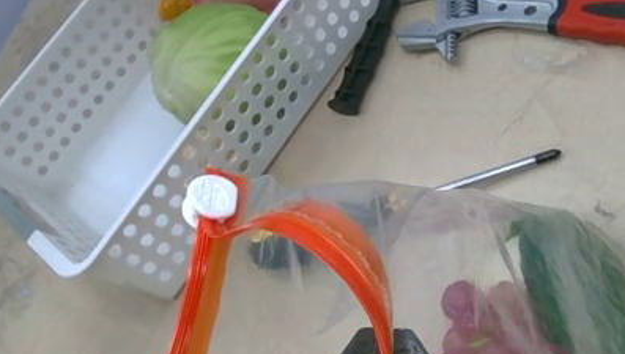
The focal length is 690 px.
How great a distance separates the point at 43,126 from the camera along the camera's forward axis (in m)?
0.584

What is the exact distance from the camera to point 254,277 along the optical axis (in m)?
0.460

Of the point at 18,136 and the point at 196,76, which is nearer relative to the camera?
the point at 196,76

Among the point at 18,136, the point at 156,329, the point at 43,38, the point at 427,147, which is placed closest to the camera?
the point at 427,147

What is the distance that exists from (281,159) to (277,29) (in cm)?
9.8

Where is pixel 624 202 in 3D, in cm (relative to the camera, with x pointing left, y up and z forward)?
(-16.8, -1.4, 35.0)

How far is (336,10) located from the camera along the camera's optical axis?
47.1 centimetres

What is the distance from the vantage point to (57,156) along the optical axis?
0.600m

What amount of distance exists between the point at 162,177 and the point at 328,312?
129 mm

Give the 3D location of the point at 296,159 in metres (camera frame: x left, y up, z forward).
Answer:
(0.010, 0.012, 0.490)

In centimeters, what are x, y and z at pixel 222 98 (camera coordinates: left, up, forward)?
(5.4, 4.9, 43.7)

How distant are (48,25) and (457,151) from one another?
53.3 cm

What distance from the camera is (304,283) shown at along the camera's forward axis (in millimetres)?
436

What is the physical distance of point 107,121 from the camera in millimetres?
615

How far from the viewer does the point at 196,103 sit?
18.00 inches

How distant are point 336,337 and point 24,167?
32.1 cm

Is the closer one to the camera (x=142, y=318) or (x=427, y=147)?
(x=427, y=147)

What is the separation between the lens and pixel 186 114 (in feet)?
1.526

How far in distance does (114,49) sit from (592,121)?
0.400 meters

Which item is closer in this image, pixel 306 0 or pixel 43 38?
pixel 306 0

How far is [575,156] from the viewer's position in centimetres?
37.7

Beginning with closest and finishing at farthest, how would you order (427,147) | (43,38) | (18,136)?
(427,147), (18,136), (43,38)

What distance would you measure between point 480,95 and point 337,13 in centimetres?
11.7
